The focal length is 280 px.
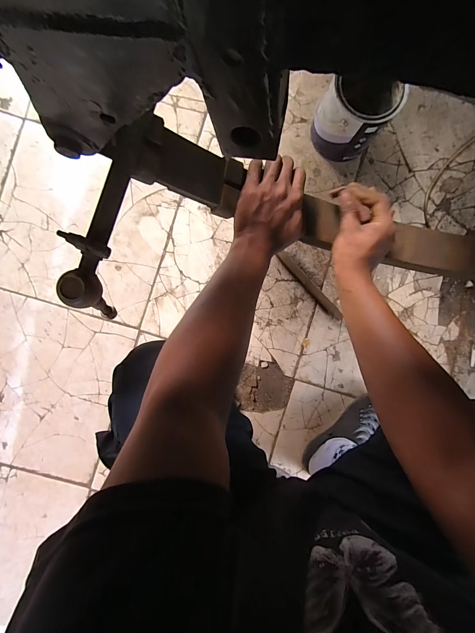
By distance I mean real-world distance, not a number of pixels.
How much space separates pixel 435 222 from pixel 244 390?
646 millimetres

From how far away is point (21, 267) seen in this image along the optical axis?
66.5 cm

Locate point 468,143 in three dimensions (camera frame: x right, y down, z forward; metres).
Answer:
(0.575, -0.433, 0.700)

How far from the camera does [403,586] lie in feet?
0.681

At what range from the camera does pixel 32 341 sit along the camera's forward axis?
662 millimetres

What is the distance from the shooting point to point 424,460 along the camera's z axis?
0.917 feet

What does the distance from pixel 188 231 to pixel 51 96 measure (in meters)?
0.479

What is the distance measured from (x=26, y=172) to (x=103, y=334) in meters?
0.428

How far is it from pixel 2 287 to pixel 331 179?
825 mm

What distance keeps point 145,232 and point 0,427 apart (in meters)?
0.565

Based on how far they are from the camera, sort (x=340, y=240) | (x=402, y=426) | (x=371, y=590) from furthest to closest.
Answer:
(x=340, y=240)
(x=402, y=426)
(x=371, y=590)

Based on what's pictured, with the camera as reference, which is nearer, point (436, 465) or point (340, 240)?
point (436, 465)

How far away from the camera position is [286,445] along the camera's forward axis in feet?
2.298

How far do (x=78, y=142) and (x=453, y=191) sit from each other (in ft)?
2.748

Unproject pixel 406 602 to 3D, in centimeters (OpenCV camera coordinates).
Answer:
(11.9, 20.1, 19.7)

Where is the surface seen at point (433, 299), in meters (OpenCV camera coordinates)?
(0.505, -0.043, 0.723)

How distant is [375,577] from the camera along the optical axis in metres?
0.219

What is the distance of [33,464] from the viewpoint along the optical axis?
668 mm

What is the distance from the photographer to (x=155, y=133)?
320mm

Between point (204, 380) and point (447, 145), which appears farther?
point (447, 145)

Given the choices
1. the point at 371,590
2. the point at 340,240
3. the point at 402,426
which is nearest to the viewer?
the point at 371,590

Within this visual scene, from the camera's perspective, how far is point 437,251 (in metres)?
0.460

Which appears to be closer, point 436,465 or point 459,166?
point 436,465
